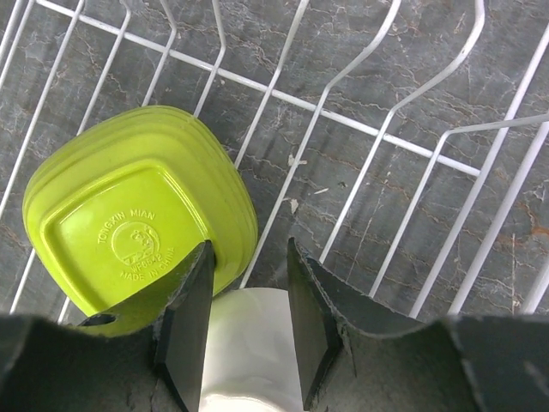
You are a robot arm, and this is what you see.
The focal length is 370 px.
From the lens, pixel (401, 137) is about 208 mm away.
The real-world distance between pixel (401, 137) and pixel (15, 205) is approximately 246 mm.
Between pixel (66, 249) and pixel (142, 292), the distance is 67 mm.
